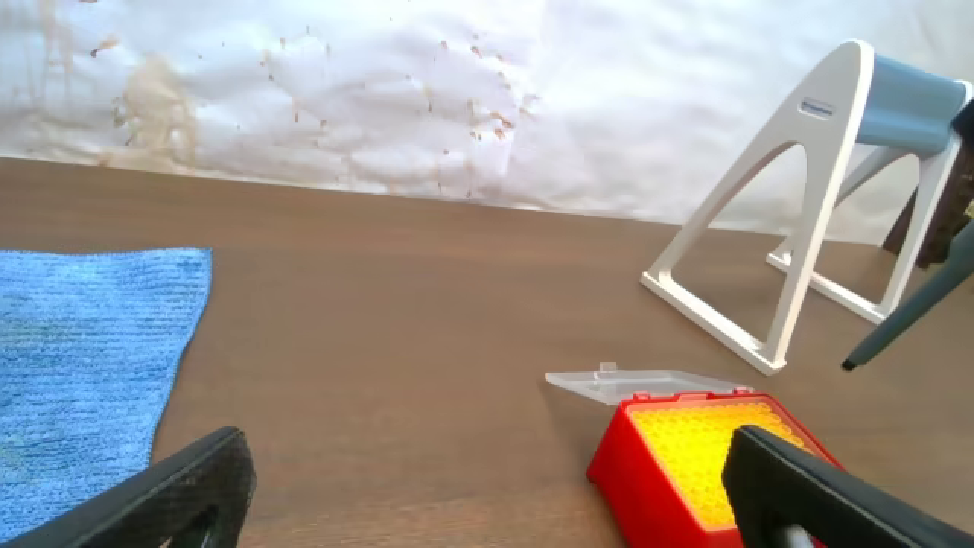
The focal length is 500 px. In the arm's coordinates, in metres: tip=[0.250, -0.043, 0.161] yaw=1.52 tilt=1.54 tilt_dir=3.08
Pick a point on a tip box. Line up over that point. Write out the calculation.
Tip box: at (708, 457)
Where the gripper would land: below the picture
Offset right in the picture ≈ 0.150 m
Offset up in the picture ≈ 0.131 m
Picture right, in the arm's axes = (cos(yaw), sin(yaw)) = (cos(1.52), sin(1.52)) = (0.051, 0.999)
Picture up, in the arm's axes = (-sin(yaw), cos(yaw)) = (-0.999, 0.051)
Move = offset right · picture right + offset up · picture up = 0.150 · (0.051, 0.999) + 0.131 · (-0.999, 0.051) = (-0.123, 0.157) m
New position = tip + move = (0.250, -0.043) + (-0.123, 0.157) = (0.127, 0.114) m
Distance to move = √((-0.123)² + 0.157²) = 0.199 m
Lined up before the move (within 0.02 m)? 0.199 ≥ 0.02, so no
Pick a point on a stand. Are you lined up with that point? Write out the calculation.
Stand: at (813, 210)
Where the gripper would land: below the picture
Offset right in the picture ≈ 0.271 m
Offset up in the picture ≈ 0.339 m
Picture right, in the arm's axes = (cos(yaw), sin(yaw)) = (cos(1.52), sin(1.52)) = (0.051, 0.999)
Picture up, in the arm's axes = (-sin(yaw), cos(yaw)) = (-0.999, 0.051)
Move = offset right · picture right + offset up · picture up = 0.271 · (0.051, 0.999) + 0.339 · (-0.999, 0.051) = (-0.325, 0.288) m
New position = tip + move = (0.250, -0.043) + (-0.325, 0.288) = (-0.075, 0.245) m
Distance to move = √((-0.325)² + 0.288²) = 0.434 m
Lined up (within 0.02 m)? 0.434 ≥ 0.02, so no
